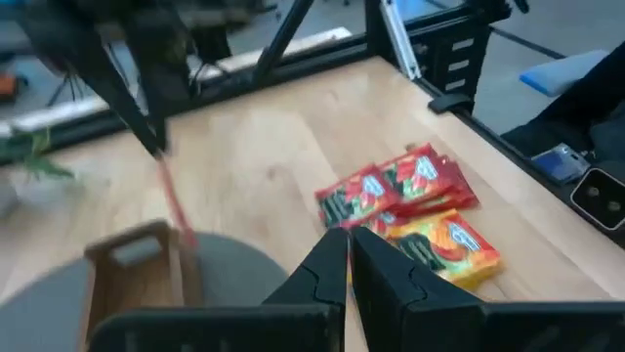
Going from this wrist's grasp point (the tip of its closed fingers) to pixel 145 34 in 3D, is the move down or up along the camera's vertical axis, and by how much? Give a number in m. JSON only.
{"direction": "up", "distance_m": 0.100}

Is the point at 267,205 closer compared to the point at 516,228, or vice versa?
the point at 516,228

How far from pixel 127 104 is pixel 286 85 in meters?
0.403

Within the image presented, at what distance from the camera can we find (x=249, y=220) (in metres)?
0.348

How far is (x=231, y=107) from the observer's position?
0.535m

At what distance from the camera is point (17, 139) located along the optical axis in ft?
1.412

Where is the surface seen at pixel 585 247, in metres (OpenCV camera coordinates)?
(0.232, 0.059, 0.269)

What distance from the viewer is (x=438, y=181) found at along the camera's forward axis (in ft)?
1.028

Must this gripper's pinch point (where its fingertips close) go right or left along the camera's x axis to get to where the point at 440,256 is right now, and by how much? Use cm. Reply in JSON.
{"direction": "right", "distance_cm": 9.5}

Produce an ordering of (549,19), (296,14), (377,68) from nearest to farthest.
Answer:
(296,14) < (377,68) < (549,19)

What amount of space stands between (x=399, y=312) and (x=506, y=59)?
242.0cm

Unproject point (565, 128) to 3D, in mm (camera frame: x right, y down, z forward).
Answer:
(537, -109, 669)

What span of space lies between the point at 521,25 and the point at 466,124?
8.475ft

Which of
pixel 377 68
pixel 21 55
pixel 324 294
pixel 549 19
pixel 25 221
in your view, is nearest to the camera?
pixel 324 294

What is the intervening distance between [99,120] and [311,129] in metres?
0.380

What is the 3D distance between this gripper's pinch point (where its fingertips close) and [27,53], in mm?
188

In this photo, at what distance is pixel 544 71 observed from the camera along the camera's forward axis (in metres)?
0.646

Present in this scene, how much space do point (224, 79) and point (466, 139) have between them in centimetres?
41.2

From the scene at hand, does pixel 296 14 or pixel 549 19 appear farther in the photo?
pixel 549 19

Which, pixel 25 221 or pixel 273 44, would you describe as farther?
pixel 273 44

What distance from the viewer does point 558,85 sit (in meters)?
0.607

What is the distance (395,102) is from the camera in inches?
18.50

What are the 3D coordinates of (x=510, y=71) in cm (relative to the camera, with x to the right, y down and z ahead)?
(117.7, -64.9, 189.0)

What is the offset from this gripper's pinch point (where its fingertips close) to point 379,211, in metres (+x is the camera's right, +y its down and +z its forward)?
(0.053, 0.013, 0.203)

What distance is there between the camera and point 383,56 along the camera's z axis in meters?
0.572

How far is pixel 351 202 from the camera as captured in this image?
1.077 feet

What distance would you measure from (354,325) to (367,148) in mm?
221
